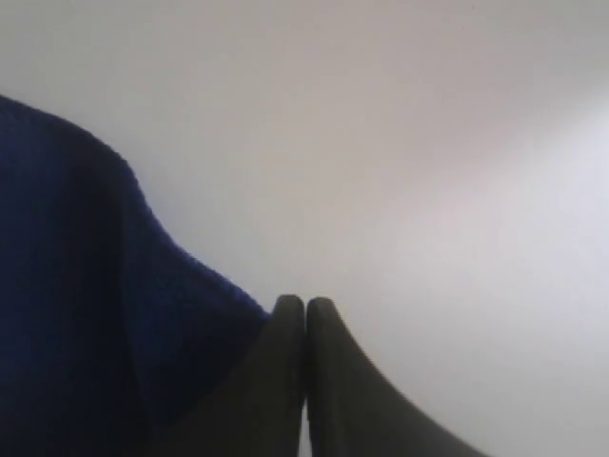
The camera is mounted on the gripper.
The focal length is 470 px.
Distance of pixel x=562, y=288 from the lens? 0.199 m
whats closer to the camera pixel x=293, y=405 or pixel x=466, y=28 pixel x=293, y=405
From the camera's point of view, is pixel x=507, y=298 more than 0.4 m away? Answer yes or no. no
Please report the distance between the lens and pixel x=15, y=111. 0.141 m
Would you say pixel x=307, y=34 sits under 0.08 m away from the camera? Answer yes or no. no
